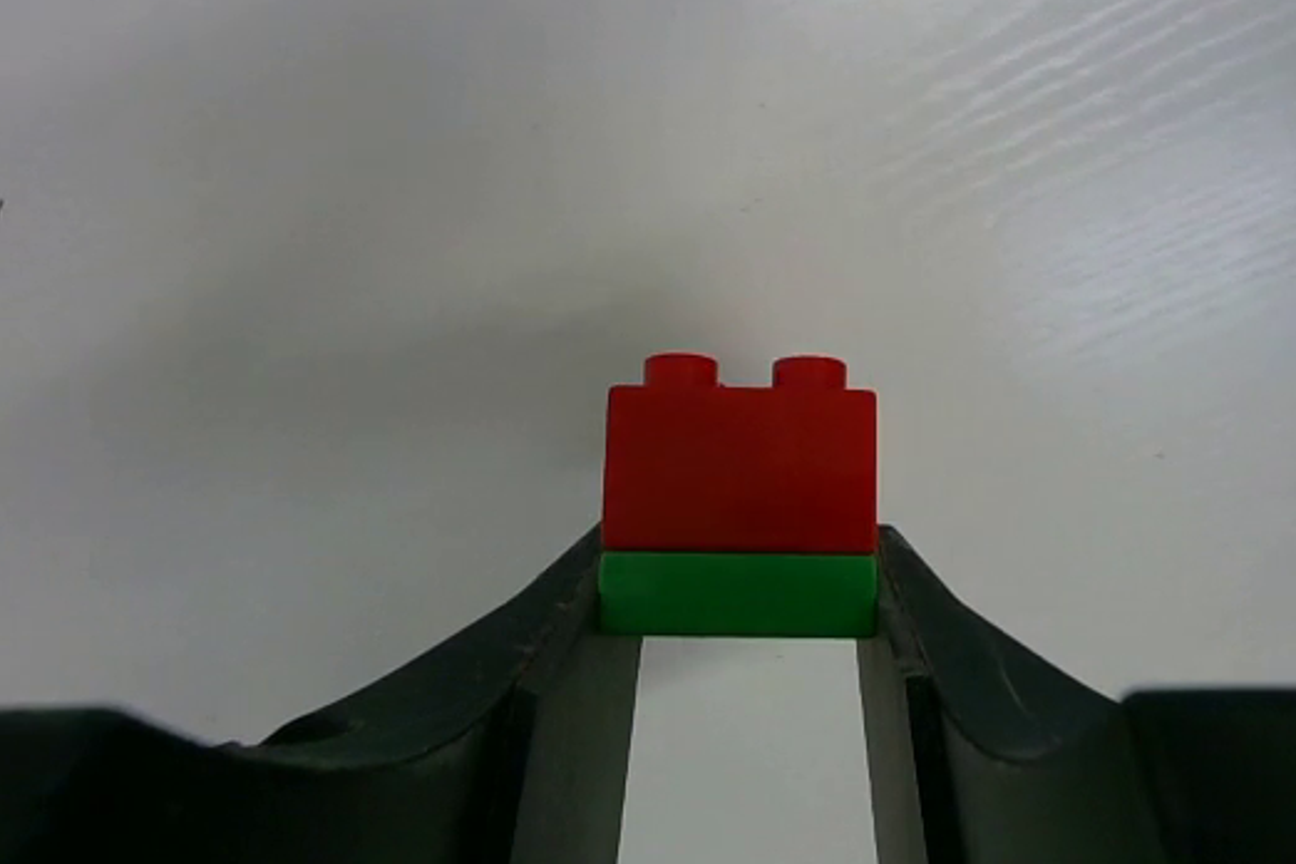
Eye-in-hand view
<question>How much length does the long green brick have? Tell me briefly.</question>
<answer>It comes to about 3 centimetres.</answer>
